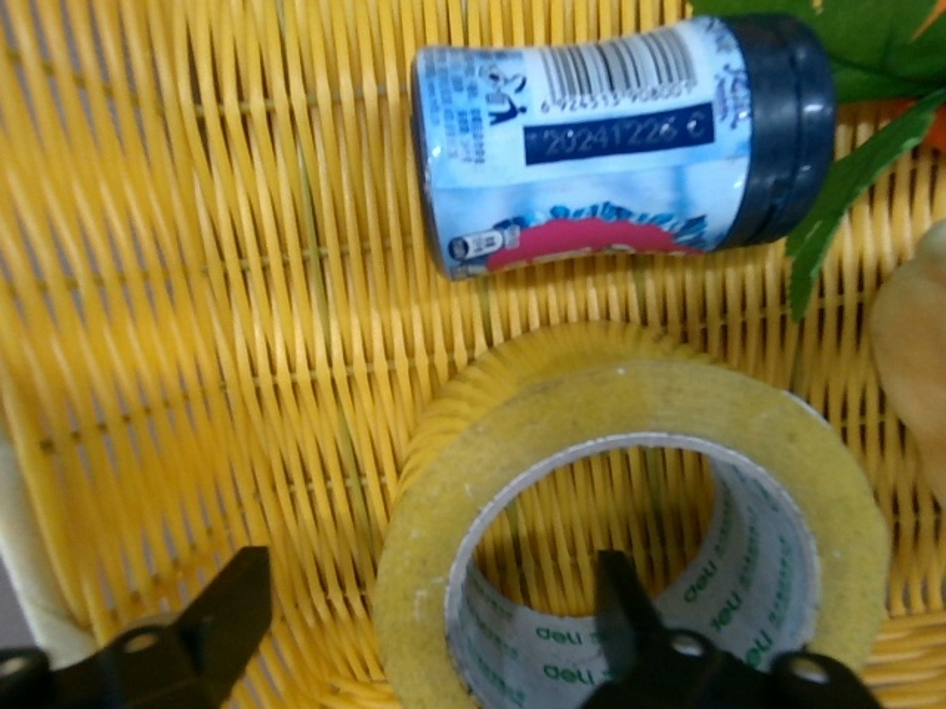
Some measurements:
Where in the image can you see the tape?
(x=628, y=488)
